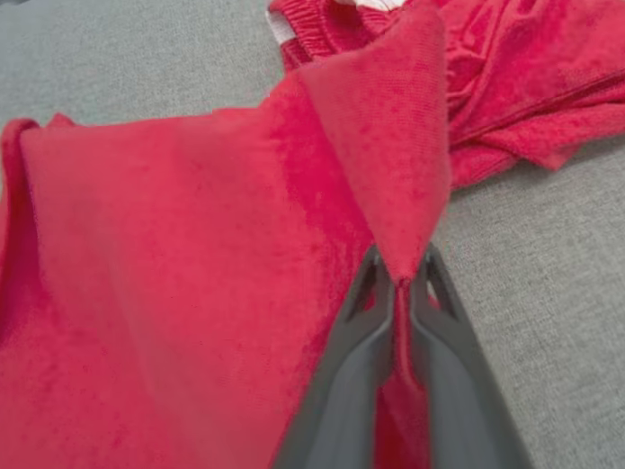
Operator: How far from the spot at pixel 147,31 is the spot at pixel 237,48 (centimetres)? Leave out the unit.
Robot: 6.0
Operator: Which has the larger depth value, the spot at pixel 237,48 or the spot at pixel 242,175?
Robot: spot at pixel 237,48
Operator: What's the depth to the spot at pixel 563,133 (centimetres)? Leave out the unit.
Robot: 16.4
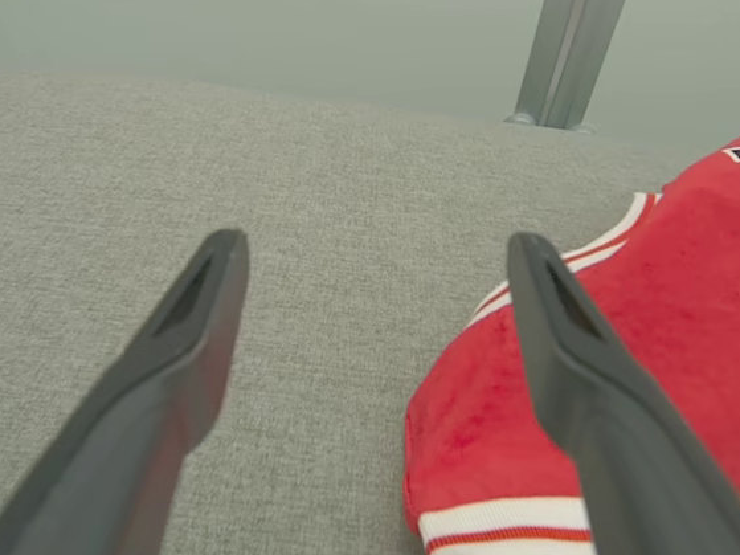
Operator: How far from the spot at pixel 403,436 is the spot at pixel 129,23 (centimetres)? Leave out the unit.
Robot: 62.6
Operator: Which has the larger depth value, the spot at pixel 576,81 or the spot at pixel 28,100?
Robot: spot at pixel 576,81
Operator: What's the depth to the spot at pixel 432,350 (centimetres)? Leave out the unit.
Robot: 23.8
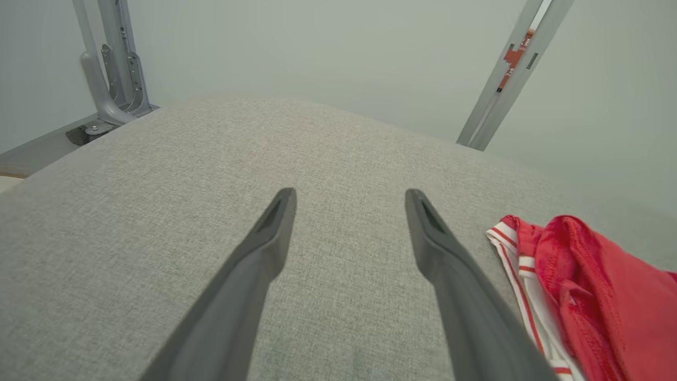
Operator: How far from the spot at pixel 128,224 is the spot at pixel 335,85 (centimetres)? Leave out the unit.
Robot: 61.4
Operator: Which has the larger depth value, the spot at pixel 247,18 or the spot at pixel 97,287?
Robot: spot at pixel 247,18
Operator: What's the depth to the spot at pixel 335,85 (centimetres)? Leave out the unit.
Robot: 71.0
